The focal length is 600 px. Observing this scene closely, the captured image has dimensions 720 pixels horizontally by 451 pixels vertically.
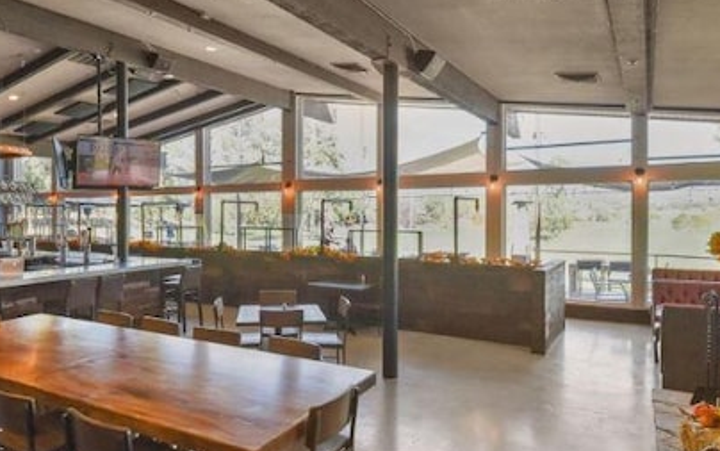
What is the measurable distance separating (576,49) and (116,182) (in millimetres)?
5416

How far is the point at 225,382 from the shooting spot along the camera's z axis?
8.95 feet

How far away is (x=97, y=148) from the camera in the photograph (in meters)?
7.04

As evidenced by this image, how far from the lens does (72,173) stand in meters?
6.98

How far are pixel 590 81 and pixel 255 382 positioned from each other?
6.00 meters

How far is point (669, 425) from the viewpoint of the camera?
329 cm

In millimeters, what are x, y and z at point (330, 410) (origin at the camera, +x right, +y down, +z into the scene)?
(-126, 739, 2427)

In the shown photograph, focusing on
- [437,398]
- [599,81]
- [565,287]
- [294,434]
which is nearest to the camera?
[294,434]

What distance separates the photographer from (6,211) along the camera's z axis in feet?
50.0

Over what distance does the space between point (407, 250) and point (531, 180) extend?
2.55 meters

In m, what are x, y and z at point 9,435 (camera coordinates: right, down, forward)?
(-1.66, 1.00, 2.69)

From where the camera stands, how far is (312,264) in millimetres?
8848

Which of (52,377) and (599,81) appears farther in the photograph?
(599,81)

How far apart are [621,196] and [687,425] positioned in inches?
289

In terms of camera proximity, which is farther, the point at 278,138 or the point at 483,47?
the point at 278,138

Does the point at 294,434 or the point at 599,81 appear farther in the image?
the point at 599,81

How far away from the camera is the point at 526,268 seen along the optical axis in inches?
295

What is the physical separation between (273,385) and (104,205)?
12956mm

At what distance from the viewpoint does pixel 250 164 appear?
42.4 ft

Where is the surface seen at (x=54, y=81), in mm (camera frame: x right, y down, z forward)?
(-5490, -2595, 10055)

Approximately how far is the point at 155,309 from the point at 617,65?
6.03 m

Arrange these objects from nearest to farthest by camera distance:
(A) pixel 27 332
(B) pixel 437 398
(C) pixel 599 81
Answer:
(A) pixel 27 332
(B) pixel 437 398
(C) pixel 599 81

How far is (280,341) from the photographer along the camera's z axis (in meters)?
3.56
